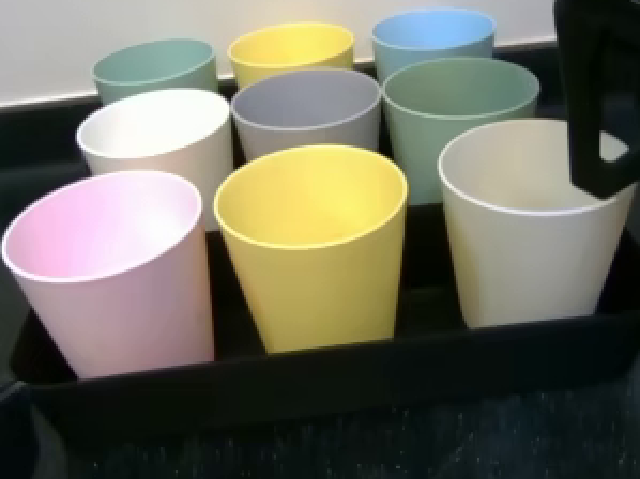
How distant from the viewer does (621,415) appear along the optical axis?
0.28 metres

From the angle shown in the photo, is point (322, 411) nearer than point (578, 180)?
No

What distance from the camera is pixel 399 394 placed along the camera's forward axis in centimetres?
28.1

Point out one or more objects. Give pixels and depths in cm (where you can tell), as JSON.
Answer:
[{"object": "black tray", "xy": [343, 375], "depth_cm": 26.9}, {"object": "pink cup", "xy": [110, 268]}, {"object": "cream cup", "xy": [525, 238], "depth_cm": 25.4}, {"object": "yellow cup", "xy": [313, 238]}]

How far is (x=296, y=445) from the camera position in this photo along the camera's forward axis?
281 millimetres

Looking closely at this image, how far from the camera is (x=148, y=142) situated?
0.36 meters

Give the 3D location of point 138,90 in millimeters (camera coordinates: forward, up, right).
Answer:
(379, 82, -99)

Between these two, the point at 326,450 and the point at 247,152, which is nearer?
the point at 326,450

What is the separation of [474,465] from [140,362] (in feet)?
0.43

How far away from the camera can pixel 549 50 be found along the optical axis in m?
0.48

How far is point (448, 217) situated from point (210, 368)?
0.357 feet

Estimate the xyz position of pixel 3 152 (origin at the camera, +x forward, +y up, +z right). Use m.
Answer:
(0.485, 0.061, -0.222)

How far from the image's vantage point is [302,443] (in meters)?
0.28

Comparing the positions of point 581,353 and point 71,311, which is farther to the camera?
point 581,353

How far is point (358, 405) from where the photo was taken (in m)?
0.28

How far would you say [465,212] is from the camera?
0.26 m

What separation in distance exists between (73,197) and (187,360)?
79mm

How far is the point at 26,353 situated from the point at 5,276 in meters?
0.13
